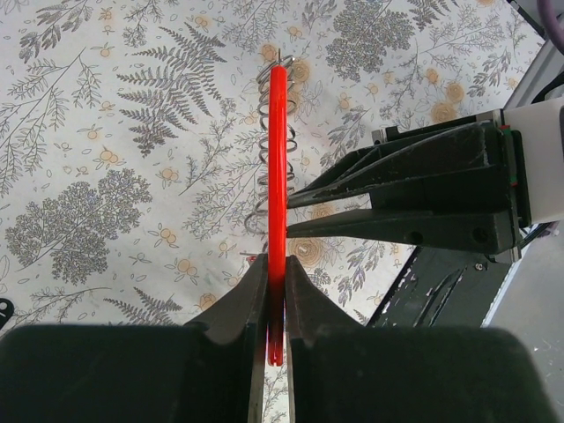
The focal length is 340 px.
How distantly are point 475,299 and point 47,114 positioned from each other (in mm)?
511

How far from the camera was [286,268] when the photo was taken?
0.400 feet

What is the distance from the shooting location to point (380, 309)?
388 mm

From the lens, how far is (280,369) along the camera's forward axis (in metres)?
0.350

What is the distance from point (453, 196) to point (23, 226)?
351 millimetres

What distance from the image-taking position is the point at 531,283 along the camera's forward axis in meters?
0.443

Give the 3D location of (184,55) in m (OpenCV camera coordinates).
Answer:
(-0.107, -0.173, 0.367)

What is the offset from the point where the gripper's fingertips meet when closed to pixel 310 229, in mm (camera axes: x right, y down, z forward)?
(19, -10, 55)

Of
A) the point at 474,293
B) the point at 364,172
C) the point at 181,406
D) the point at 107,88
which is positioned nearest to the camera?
the point at 181,406

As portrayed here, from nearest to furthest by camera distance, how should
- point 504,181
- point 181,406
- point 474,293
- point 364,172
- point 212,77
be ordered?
point 181,406
point 504,181
point 364,172
point 212,77
point 474,293

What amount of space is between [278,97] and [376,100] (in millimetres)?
347

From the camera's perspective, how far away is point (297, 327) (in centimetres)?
7.3

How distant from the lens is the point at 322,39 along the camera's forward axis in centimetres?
41.4

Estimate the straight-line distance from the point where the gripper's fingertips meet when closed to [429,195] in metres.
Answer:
0.103

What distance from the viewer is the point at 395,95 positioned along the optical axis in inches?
16.96

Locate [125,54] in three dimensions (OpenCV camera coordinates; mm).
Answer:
(-164, -167, 351)

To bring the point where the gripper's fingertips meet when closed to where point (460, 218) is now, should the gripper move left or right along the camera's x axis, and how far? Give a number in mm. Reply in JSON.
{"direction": "right", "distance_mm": 92}

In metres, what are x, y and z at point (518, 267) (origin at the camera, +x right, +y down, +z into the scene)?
(0.305, 0.067, 0.441)

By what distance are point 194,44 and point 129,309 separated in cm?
28.4

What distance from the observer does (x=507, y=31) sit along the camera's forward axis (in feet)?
1.629

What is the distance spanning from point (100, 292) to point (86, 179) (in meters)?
0.108

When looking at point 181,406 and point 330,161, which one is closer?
point 181,406

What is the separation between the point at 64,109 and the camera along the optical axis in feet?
1.079

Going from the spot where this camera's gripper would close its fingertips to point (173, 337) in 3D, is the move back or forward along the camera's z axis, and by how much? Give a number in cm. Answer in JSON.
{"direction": "back", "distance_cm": 11.6}

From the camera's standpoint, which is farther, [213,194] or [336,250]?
[336,250]

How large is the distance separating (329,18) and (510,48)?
28.4 centimetres

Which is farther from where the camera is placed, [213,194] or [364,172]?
[213,194]
